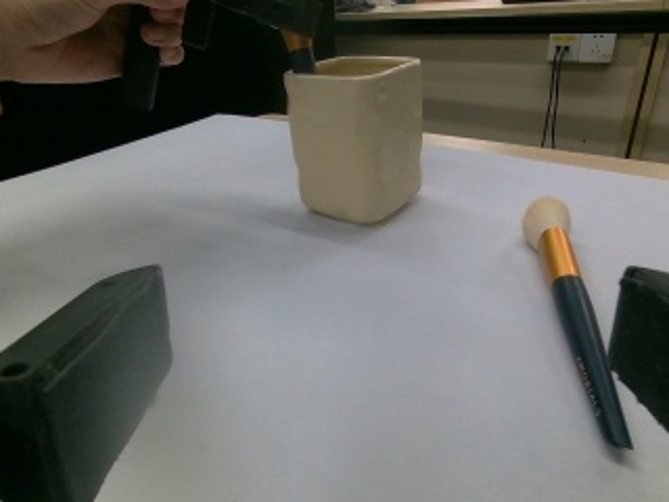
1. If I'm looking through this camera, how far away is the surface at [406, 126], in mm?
~324 millimetres.
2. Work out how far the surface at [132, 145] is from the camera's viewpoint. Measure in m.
~0.604 metres.
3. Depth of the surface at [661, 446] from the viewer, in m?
~0.168 metres.
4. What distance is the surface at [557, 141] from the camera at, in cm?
~140.8 centimetres.
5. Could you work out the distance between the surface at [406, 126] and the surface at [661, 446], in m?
~0.237 metres.
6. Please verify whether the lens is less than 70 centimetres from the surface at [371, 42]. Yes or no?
No.
